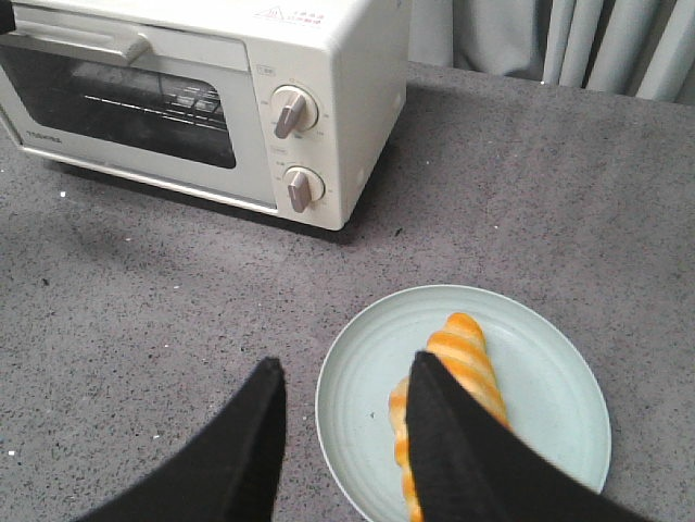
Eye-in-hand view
**Question:** Give the range difference of the spot at x=436, y=134 relative to the spot at x=207, y=358. [inches] Roughly is fine.
**Answer:** 7 inches.

**Question:** what depth is the spot at x=231, y=290 at
[inches] Roughly is fine.
**Answer:** 18 inches.

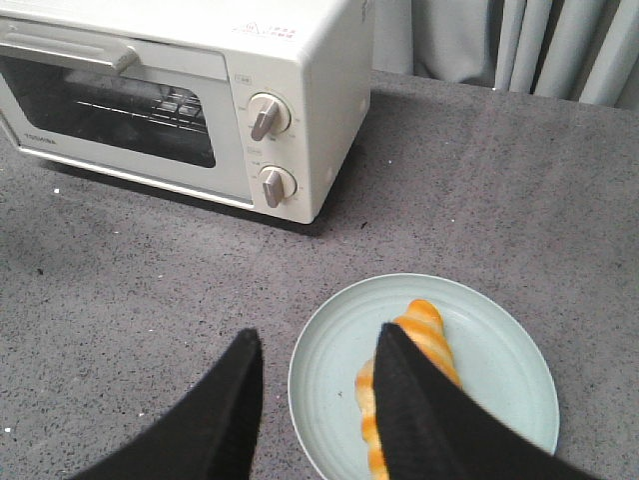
**Question:** Give the range difference of the spot at x=496, y=135 relative to the spot at x=139, y=405. [inches] Roughly is fine.
**Answer:** 8 inches.

**Question:** what depth is the spot at x=616, y=307 at
[inches] Roughly is fine.
**Answer:** 17 inches.

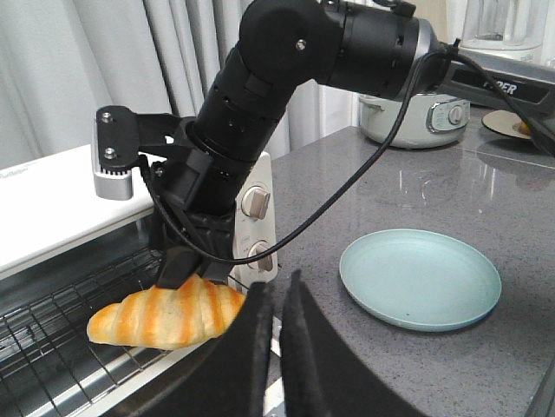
**Question:** Give the range difference of the spot at x=372, y=347 relative to the spot at x=351, y=362. [inches] Roughly is fine.
**Answer:** 16 inches.

**Question:** what depth is the spot at x=334, y=168 at
[inches] Roughly is fine.
**Answer:** 35 inches.

